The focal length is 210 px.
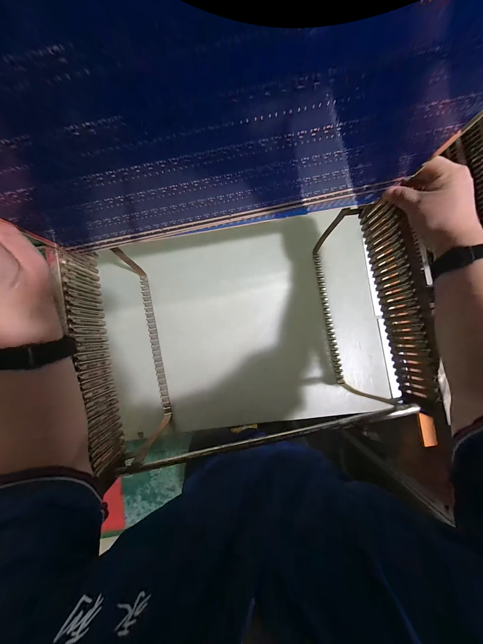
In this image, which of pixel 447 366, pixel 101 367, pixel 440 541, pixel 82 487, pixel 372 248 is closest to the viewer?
pixel 440 541

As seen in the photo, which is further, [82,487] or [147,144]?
[82,487]

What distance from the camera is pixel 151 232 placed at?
30.4cm

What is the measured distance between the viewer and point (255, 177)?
0.232 m

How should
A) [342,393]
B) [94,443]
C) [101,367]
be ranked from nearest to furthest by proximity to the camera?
1. [94,443]
2. [101,367]
3. [342,393]

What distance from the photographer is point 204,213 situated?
0.280 metres

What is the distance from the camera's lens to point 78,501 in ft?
0.732

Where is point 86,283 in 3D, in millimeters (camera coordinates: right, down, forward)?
(-253, -63, 341)

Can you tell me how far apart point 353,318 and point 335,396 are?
0.203 m

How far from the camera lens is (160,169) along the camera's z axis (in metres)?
0.194

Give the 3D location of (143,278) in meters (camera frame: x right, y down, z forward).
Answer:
(-0.246, -0.108, 0.522)

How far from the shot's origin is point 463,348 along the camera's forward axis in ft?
0.835

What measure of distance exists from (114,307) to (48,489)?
42.0 cm

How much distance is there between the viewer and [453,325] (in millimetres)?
267

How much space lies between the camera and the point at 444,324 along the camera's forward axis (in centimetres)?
27.8

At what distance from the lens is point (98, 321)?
0.351m

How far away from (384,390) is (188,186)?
1.977 ft

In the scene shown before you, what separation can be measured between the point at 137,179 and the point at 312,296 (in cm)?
45.8

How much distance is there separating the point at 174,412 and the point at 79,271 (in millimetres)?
353

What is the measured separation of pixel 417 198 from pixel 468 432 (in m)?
0.296

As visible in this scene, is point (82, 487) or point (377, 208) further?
point (377, 208)

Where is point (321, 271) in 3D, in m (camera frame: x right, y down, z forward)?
(0.209, -0.134, 0.550)

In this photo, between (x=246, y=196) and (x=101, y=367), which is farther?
(x=101, y=367)
